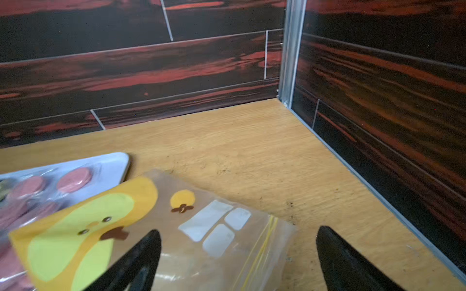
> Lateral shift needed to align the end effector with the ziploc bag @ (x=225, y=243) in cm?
Left by 0.9 cm
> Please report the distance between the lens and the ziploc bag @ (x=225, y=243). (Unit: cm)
13.5 cm
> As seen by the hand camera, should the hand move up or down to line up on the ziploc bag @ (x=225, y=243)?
Down
